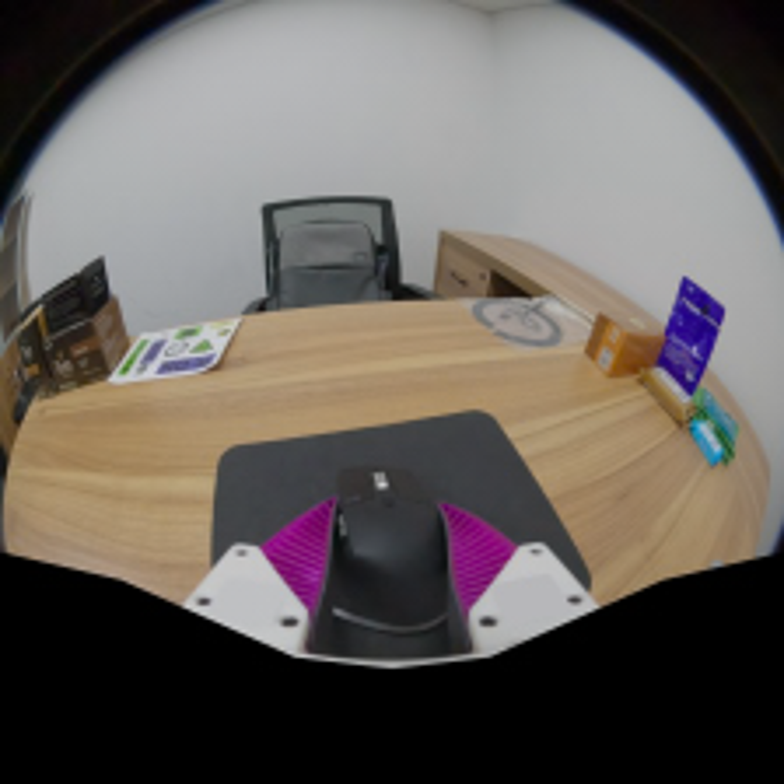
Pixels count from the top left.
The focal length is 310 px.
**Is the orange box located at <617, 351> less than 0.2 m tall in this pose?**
yes

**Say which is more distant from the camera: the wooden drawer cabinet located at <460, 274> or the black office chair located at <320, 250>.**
the wooden drawer cabinet

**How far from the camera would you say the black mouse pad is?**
0.24 m

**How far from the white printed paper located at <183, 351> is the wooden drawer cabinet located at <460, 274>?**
0.99 m

